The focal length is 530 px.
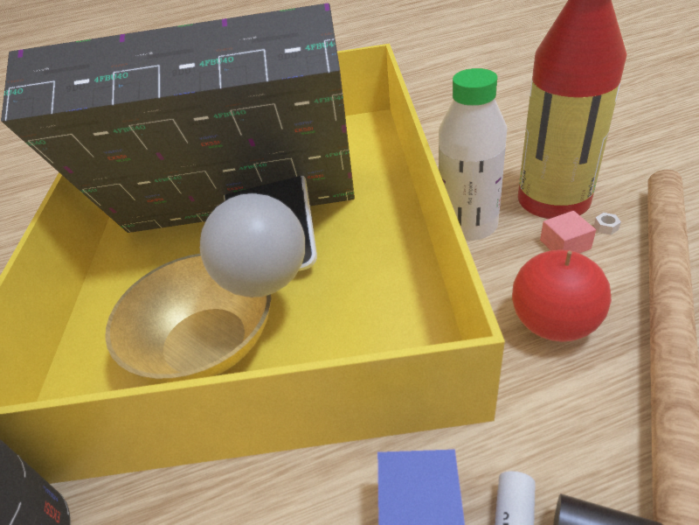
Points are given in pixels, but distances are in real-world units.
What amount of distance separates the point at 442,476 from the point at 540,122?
266 millimetres

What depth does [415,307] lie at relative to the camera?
0.385 m

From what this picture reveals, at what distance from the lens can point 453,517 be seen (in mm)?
247

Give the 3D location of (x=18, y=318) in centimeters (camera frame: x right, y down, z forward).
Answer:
(-22.0, 3.8, 35.6)

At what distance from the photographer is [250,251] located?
1.028 feet

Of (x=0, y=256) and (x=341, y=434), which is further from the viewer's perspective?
(x=0, y=256)

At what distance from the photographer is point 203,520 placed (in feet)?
0.965

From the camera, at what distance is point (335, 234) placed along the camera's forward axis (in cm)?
45.6

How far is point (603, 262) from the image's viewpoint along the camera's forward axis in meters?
0.401

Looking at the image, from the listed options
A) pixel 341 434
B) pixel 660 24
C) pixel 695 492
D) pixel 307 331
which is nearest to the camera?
pixel 695 492

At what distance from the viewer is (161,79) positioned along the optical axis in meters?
0.333

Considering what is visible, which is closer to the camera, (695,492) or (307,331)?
(695,492)

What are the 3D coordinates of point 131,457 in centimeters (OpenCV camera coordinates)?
(-12.6, 11.2, 30.8)

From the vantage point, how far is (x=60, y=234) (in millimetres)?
423

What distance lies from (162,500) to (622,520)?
0.240m

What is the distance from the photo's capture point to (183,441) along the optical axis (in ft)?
0.990

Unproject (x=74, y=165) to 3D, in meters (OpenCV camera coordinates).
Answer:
(-0.197, -0.069, 0.383)

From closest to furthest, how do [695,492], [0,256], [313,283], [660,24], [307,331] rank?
[695,492]
[307,331]
[313,283]
[0,256]
[660,24]

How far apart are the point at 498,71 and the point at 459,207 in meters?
0.318

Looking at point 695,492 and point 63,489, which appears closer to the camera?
point 695,492

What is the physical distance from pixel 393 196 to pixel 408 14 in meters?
0.475

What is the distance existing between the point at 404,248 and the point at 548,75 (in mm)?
162

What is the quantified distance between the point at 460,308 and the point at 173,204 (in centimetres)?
25.8
